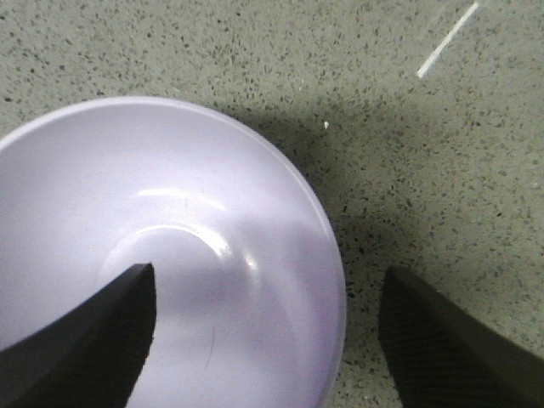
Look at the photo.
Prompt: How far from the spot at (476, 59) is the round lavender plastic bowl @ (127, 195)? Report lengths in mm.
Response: about 189 millimetres

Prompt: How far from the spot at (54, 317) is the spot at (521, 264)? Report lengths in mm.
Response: about 210 millimetres

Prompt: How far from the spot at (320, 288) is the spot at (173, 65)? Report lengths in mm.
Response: about 132 millimetres

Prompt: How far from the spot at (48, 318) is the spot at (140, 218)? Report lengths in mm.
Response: about 51 millimetres

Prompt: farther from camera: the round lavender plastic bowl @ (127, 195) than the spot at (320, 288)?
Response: yes

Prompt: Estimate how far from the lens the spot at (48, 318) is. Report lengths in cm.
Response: about 16.4 centimetres

